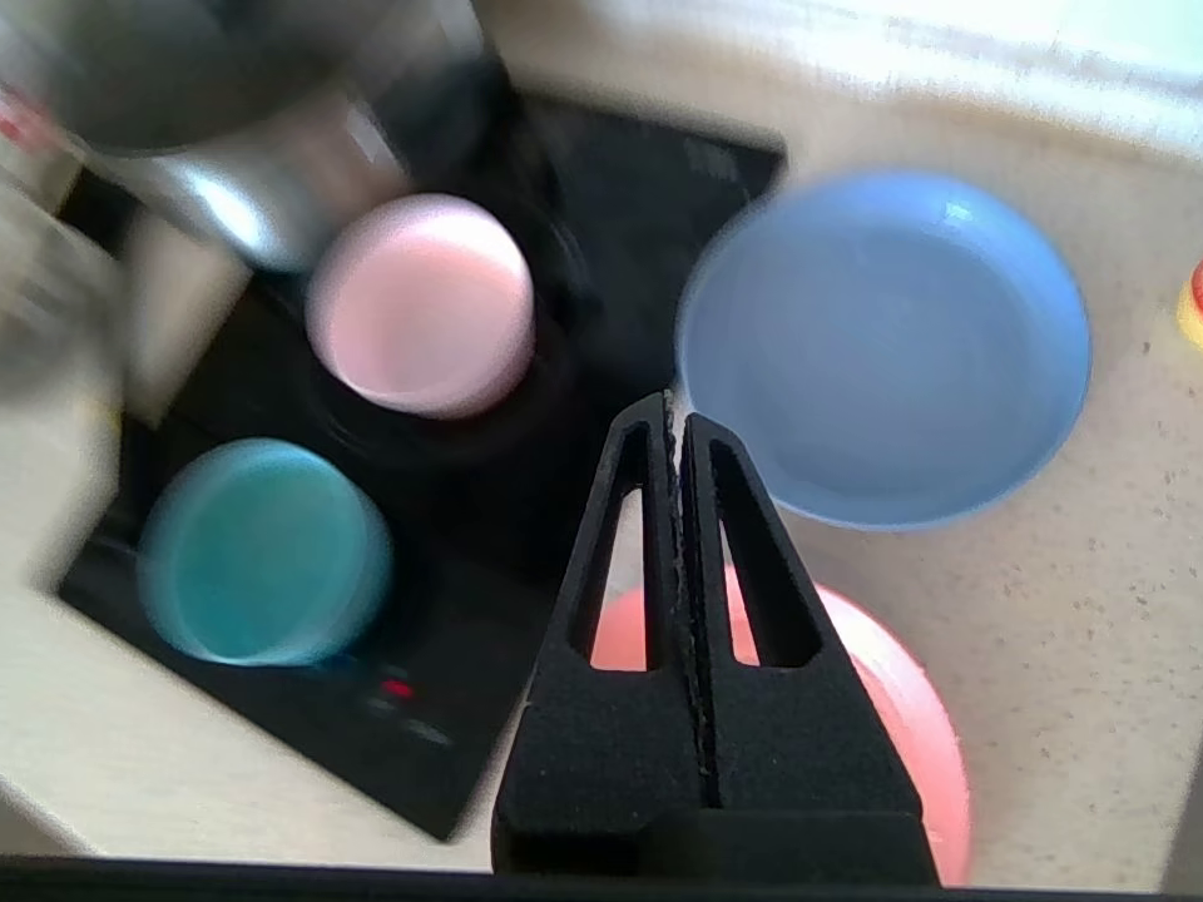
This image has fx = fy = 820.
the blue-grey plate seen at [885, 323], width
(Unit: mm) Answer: 207
